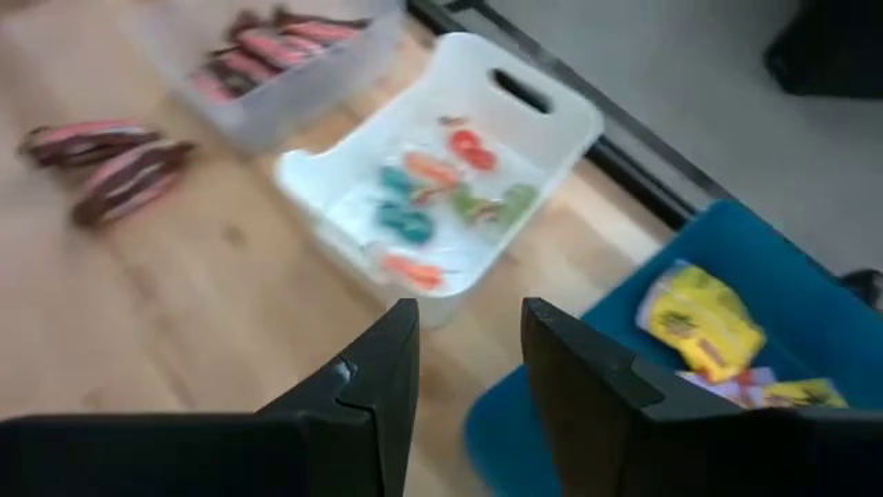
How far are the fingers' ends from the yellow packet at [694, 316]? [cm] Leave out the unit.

27.7

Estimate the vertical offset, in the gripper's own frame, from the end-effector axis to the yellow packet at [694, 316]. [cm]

down: 10.6

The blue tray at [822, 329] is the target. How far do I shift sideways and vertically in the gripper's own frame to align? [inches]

right: 9.9, down: 4.1

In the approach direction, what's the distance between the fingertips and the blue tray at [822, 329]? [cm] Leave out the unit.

16.9

